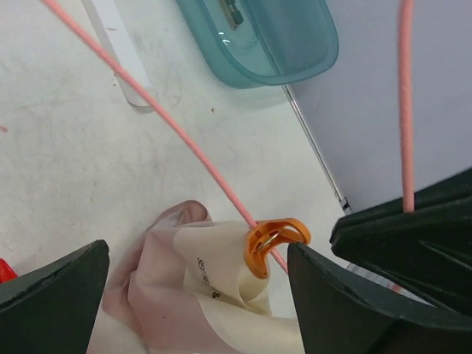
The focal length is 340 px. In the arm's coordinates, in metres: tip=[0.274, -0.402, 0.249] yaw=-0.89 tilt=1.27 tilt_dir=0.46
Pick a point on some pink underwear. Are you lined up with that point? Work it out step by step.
Pink underwear: at (162, 299)
Spot straight below the gripper: (73, 283)
Offset right in the picture ≈ 0.054 m
Offset up in the picture ≈ -0.016 m
Picture right, in the arm's axes = (cos(yaw), sin(yaw)) = (cos(-0.89), sin(-0.89)) = (0.629, -0.777)
Picture up, in the arm's axes = (-sin(yaw), cos(yaw)) = (0.777, 0.629)
Move = offset right × picture right + offset up × picture up = 0.054 × (0.629, -0.777) + (-0.016) × (0.777, 0.629) = (0.022, -0.052) m
Goal = tip + move = (0.274, -0.402) + (0.022, -0.052) = (0.296, -0.454) m
Distance to move = √(0.022² + (-0.052)²) = 0.056 m
Lined up (within 0.02 m)? 0.056 ≥ 0.02, so no
